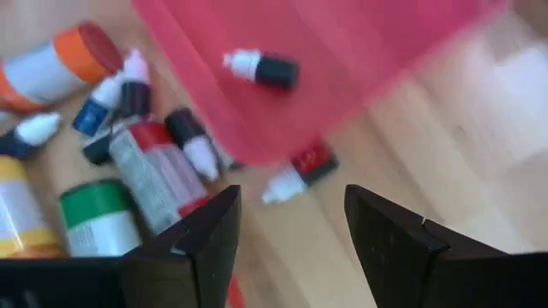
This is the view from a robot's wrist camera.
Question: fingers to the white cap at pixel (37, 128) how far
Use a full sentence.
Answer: The Euclidean distance from the gripper fingertips to the white cap at pixel (37, 128) is 7.6in.

